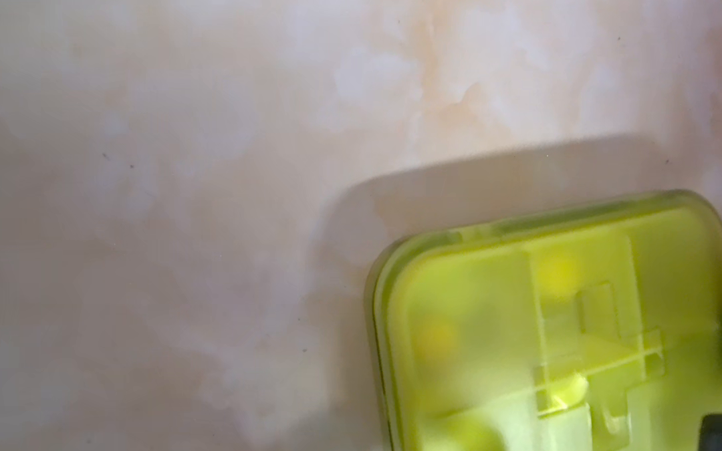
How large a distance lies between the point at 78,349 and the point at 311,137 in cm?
6.3

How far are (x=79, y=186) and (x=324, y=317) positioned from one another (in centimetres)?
5.6

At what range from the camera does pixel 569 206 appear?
0.121 meters

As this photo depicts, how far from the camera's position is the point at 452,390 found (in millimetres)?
96

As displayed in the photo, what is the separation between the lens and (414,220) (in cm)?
11.1

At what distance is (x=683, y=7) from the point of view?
0.135 m

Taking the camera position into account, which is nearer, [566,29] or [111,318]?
[111,318]

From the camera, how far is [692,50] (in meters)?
0.136

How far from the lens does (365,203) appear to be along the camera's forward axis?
10.8 centimetres

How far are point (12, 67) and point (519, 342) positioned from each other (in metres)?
0.116

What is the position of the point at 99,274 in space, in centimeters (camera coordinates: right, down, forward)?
(-5.3, 1.0, 9.4)

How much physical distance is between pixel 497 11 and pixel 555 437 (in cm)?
10.0

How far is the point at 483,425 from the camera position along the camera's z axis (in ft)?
0.320

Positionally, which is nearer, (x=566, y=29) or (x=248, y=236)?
(x=248, y=236)

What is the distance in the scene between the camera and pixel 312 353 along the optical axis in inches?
4.14

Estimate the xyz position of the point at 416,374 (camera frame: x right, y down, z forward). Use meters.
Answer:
(0.012, 0.030, 0.095)

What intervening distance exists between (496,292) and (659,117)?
8.1cm

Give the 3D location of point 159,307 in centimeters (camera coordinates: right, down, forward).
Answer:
(-4.2, 1.6, 9.7)

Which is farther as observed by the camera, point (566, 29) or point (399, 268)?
point (566, 29)

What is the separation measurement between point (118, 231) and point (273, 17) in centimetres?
5.4

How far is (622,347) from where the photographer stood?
107 mm
